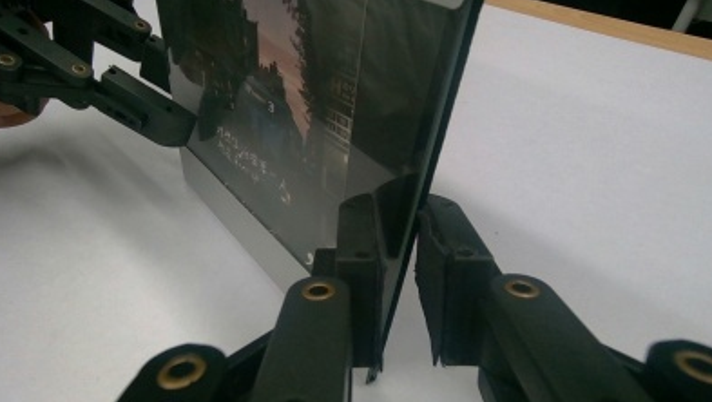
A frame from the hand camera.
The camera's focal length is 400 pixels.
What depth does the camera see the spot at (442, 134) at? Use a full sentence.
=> Seen from the camera, the spot at (442, 134) lies at a depth of 7.7 centimeters.
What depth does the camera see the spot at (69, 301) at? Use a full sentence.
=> Seen from the camera, the spot at (69, 301) lies at a depth of 17.9 centimeters.
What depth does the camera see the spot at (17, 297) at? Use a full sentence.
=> Seen from the camera, the spot at (17, 297) lies at a depth of 18.2 centimeters.
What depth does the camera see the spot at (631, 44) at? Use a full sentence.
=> Seen from the camera, the spot at (631, 44) lies at a depth of 31.8 centimeters.
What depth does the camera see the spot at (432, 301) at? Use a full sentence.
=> Seen from the camera, the spot at (432, 301) lies at a depth of 8.5 centimeters.
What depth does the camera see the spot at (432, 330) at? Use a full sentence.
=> Seen from the camera, the spot at (432, 330) lies at a depth of 8.6 centimeters.
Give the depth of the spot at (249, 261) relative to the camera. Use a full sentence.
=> The range from the camera to the spot at (249, 261) is 19.0 centimeters.
